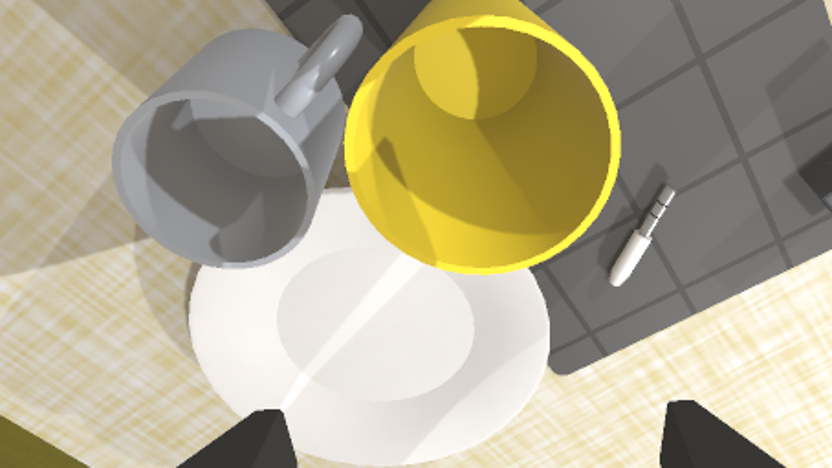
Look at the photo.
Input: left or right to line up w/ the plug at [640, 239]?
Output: right
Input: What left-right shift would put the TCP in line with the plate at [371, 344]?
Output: 7.1cm to the left
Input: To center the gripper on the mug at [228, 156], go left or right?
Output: left
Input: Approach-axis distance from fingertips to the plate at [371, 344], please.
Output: 22.7cm
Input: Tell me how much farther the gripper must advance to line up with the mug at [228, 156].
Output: 22.1cm
